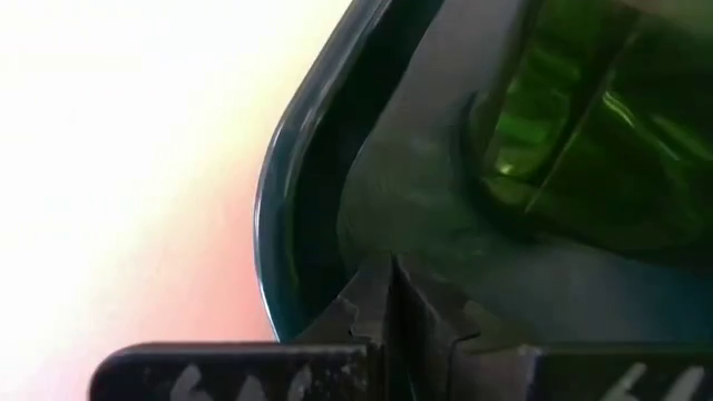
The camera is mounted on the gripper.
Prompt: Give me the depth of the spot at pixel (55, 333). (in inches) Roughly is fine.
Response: The depth is 4 inches.

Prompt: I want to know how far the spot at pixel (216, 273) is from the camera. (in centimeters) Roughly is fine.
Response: The spot at pixel (216, 273) sits about 12 centimeters away.

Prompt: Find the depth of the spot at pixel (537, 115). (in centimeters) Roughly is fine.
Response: Somewhere near 13 centimeters.

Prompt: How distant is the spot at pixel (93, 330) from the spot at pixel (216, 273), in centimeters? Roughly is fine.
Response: 4 centimeters

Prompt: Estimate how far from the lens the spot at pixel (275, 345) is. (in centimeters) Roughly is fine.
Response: The spot at pixel (275, 345) sits about 4 centimeters away.

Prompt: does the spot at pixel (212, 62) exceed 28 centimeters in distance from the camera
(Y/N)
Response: N

